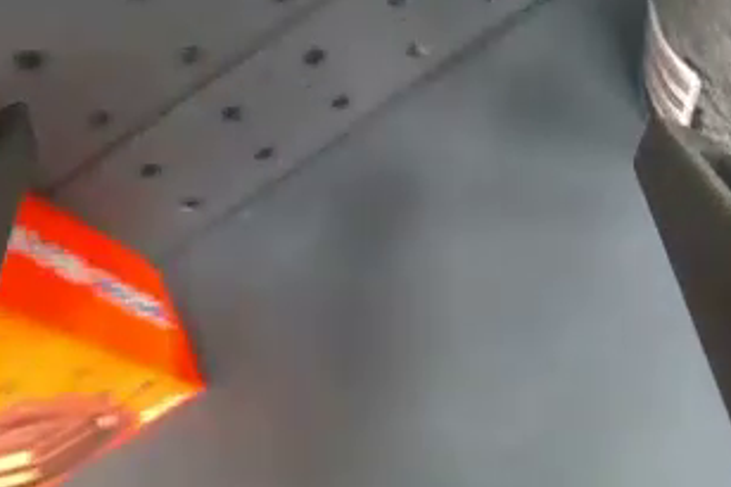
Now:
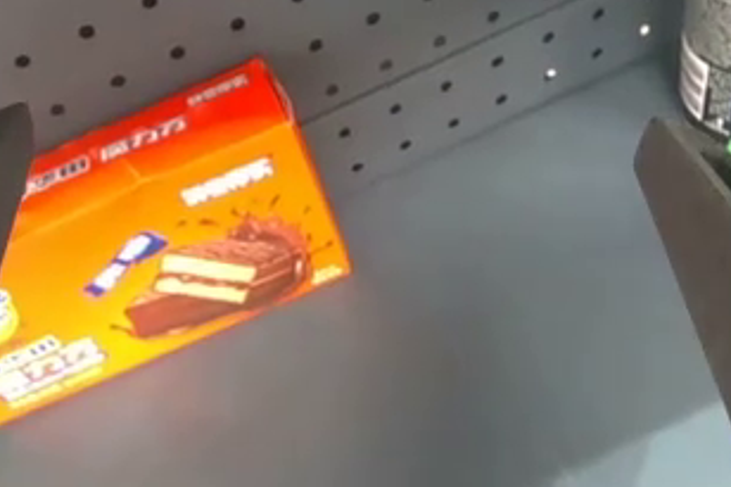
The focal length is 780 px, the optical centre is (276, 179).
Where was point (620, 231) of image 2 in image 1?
[639, 270]
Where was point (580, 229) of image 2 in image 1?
[571, 271]
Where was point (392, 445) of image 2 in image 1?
out of view
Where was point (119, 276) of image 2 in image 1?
out of view
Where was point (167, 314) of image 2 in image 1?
out of view
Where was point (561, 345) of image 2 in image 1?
out of view
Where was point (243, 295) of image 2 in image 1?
[34, 470]
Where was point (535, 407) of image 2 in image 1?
out of view
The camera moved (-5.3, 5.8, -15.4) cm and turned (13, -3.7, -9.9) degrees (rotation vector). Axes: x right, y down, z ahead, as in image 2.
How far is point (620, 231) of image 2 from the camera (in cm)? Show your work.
Match in image 1: (639, 270)
Lens distortion: small
Corrected for the turn = (639, 270) rotated by (-13, 3.7, 9.9) degrees = (689, 537)
Disparity in y = 537 - 231 = 306 px
Pixels from centre = 537 - 179 = 358 px
Depth = (focal length · move down - pixels from centre · move ahead) / disparity = (780 · 5.8 - 358 · (-15.4)) / 306 = (4524 - (-5513.2)) / 306 = 10037.2 / 306 = 32.8 cm
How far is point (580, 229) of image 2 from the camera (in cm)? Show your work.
Match in image 1: (571, 271)
Lens distortion: small
Corrected for the turn = (571, 271) rotated by (-13, 3.7, 9.9) degrees = (613, 523)
Disparity in y = 523 - 229 = 294 px
Pixels from centre = 523 - 179 = 344 px
Depth = (focal length · move down - pixels from centre · move ahead) / disparity = (780 · 5.8 - 344 · (-15.4)) / 294 = (4524 - (-5297.6)) / 294 = 9821.6 / 294 = 33.4 cm
